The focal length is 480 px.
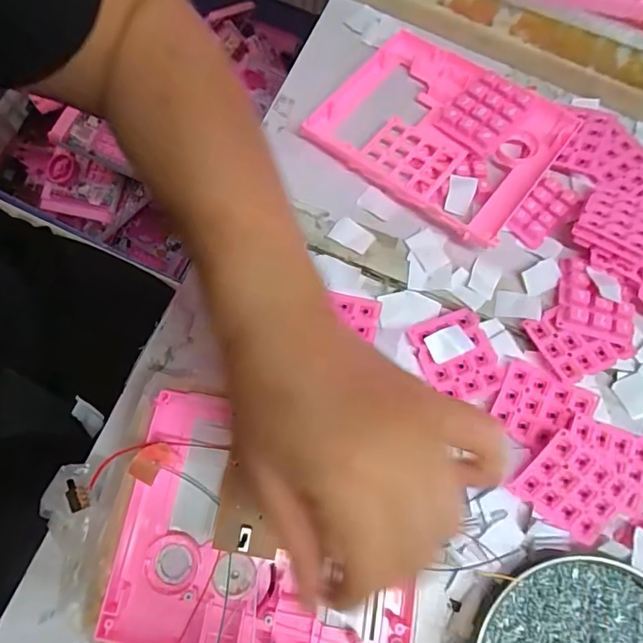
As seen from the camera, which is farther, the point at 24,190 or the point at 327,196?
the point at 24,190

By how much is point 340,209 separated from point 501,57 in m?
0.198

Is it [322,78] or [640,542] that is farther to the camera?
[322,78]

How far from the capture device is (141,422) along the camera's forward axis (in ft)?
0.921

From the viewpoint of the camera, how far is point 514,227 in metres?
0.354

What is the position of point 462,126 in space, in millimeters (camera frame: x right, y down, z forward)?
(103, -143, 358)

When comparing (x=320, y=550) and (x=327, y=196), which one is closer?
(x=320, y=550)

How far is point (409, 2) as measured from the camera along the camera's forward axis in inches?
15.91

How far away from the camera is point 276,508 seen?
187 millimetres

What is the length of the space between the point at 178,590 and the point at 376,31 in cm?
44.0

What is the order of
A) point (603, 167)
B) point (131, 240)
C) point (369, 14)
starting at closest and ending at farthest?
point (603, 167)
point (369, 14)
point (131, 240)

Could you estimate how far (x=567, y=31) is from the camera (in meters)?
0.381

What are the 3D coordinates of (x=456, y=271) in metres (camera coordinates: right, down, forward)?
(0.095, -0.035, 0.344)

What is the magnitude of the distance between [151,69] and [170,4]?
4.0 cm

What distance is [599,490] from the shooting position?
0.298 meters

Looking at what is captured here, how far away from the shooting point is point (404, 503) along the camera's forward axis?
0.514 feet

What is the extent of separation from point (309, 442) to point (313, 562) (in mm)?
60

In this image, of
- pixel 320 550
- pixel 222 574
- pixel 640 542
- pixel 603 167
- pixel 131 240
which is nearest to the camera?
pixel 320 550

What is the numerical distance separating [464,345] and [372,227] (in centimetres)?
10.7

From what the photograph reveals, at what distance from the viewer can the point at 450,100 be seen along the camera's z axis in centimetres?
37.6

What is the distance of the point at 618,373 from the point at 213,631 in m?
0.300

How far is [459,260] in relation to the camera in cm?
34.8

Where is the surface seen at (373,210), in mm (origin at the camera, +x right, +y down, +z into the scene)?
(38, -82, 356)
